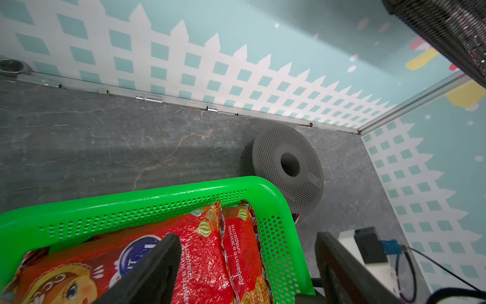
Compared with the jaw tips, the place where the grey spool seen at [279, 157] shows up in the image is higher.
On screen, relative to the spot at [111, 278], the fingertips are higher.
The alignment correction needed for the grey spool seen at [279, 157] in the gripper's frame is 76 mm right and 100 mm down.
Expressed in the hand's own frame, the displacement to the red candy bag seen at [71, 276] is 184 mm left, 107 mm down and 41 mm forward.
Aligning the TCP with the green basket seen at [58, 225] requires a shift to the left.
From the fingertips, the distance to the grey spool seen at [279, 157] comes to 293 mm.
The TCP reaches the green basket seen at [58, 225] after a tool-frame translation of 199 mm left, 63 mm down and 64 mm forward.
